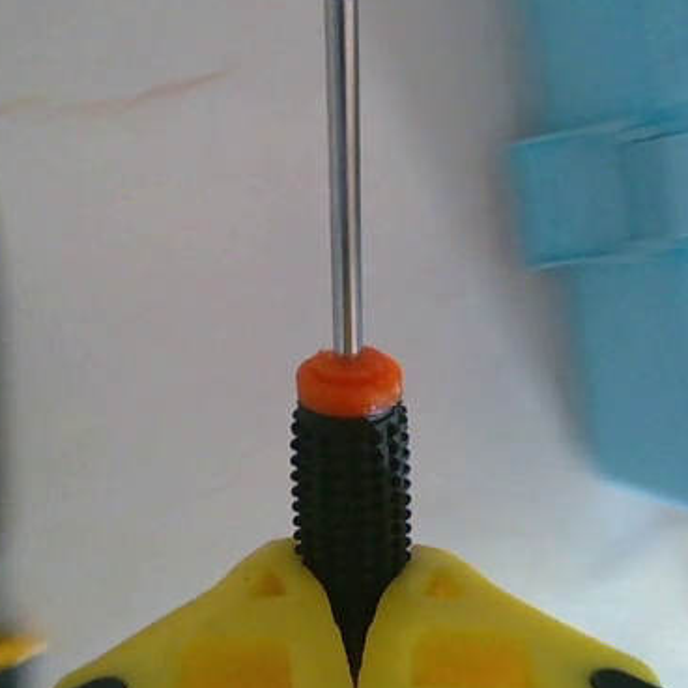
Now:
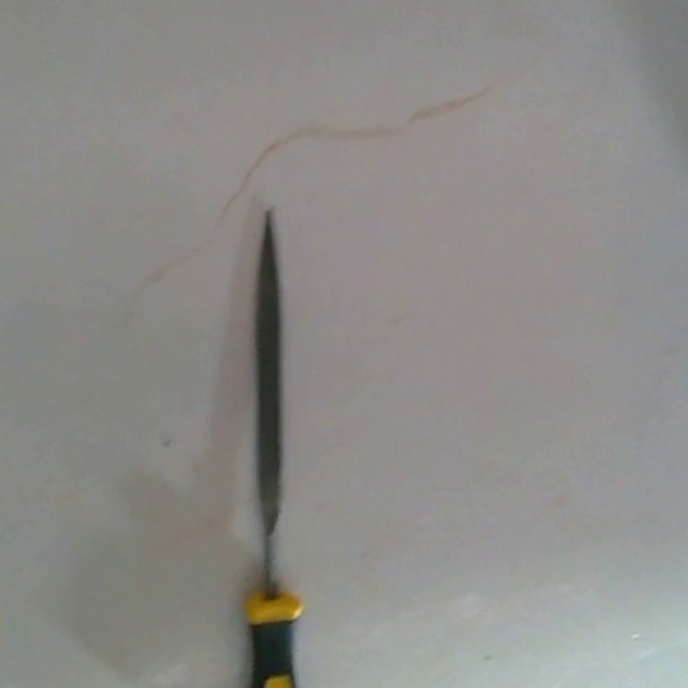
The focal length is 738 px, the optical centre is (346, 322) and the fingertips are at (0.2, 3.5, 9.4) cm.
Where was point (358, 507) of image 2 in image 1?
[96, 527]
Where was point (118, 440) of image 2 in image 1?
out of view
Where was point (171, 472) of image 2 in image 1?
out of view
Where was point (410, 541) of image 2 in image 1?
[159, 558]
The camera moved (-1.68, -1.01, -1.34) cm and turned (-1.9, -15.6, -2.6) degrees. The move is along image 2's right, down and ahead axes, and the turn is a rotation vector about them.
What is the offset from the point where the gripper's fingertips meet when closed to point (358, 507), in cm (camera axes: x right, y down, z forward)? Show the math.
Match in image 1: (96, 527)
Lens distortion: small
Without the rotation = (96, 527) rotated by (1.9, 15.6, 2.6) degrees = (299, 484)
Parallax in x = 299 - 358 = -59 px
Pixels from centre = 299 - 346 = -47 px
Depth = (focal length × move right - pixels from centre × move ahead) / parallax = (738 × (-1.68) - (-47) × (-1.34)) / (-59) = (-1239.84 - 62.98) / (-59) = -1302.82 / (-59) = 22.1 cm
Right of the camera = (x - centre x) × depth / focal length = (358 - 346) × 22.1 / 738 = 0.4 cm
Down from the camera = (y - centre y) × depth / focal length = (507 - 322) × 22.1 / 738 = 5.5 cm
From the fingertips = (right, down, depth) - fingertips = (0.4, 5.5, 22.1) - (0.2, 3.5, 9.4) = (0.2, 2.0, 12.7) cm
Would closing now pinch that exact spot? no
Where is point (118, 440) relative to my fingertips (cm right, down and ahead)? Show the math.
Match in image 1: out of view, so can't triangulate
Depth ≈ 20.8 cm
Right of the camera = (x - centre x) × depth / focal length = (118 - 346) × 20.8 / 738 = -6.4 cm
Down from the camera = (y - centre y) × depth / focal length = (440 - 322) × 20.8 / 738 = 3.3 cm
From the fingertips = (right, down, depth) - fingertips = (-6.4, 3.3, 20.8) - (0.2, 3.5, 9.4) = (-6.6, -0.2, 11.4) cm
Would closing now pinch that exact spot? no
